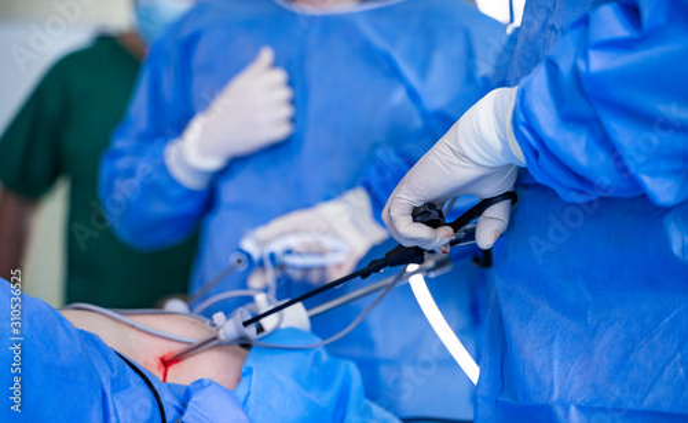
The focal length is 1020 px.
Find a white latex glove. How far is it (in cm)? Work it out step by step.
Position in the image: (461, 174)
Opposite edges: (405, 244), (516, 88)
Size in pixels = √((516 − 405)² + (244 − 88)²) = 191 px
Physical size ≈ 18.0 cm
Distance = focal length × physical size ÷ size in pixels = 1020 × 18.0 ÷ 191 = 96.1 cm
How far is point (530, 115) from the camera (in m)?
0.877
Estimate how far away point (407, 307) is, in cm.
128.6
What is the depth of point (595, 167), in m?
0.865
